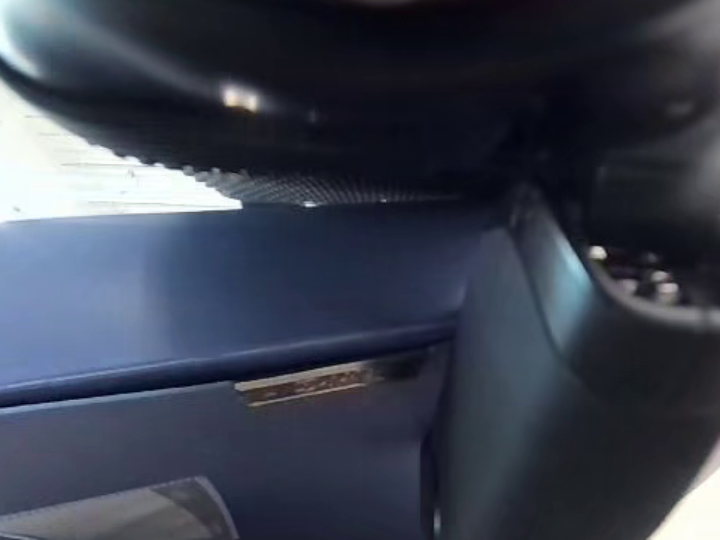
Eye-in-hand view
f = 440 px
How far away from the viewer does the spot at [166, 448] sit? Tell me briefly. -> It's roughly 8.5 centimeters from the lens.
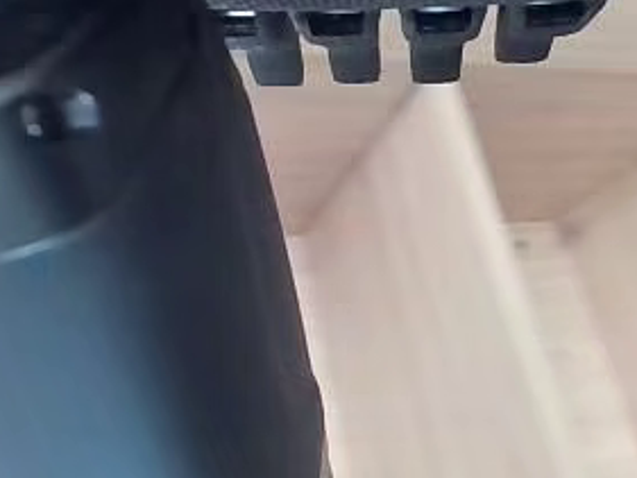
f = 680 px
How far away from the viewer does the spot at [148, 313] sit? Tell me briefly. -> It's roughly 5.9 centimeters from the lens.
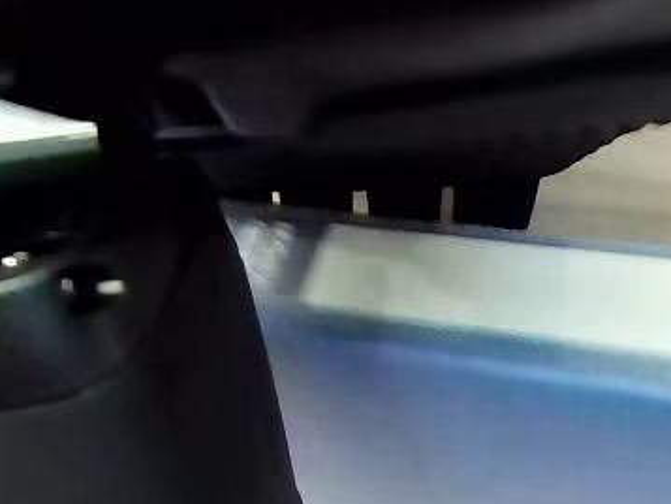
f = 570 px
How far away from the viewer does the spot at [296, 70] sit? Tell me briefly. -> It's roughly 5.5 centimeters from the lens.
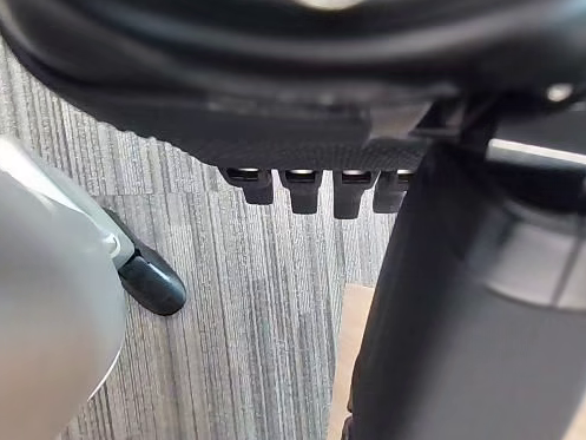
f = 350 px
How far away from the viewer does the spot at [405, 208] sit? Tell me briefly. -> It's roughly 6.1 centimeters from the lens.
